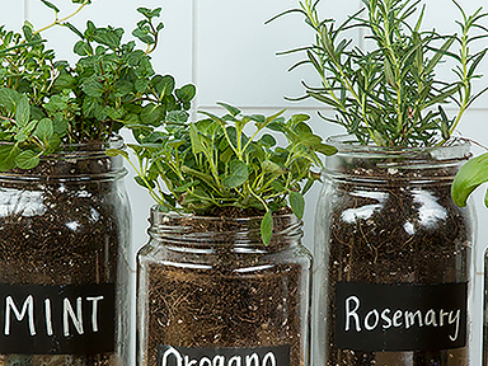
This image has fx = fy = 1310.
what is distance of the glass jar near (392, 292) to the camera
Report lengths in centimeters. Format: JSON
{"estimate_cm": 76.2}
what is distance of the jar mouth near (220, 228) to the camera
Report lengths in centimeters. Format: JSON
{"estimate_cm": 67.5}
what is distance of the point at (188, 345) to the camera
Report lengths in centimeters. Format: JSON
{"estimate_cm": 67.5}
what is distance of the point at (214, 347) to the camera
Report lengths in centimeters. Format: JSON
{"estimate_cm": 67.2}
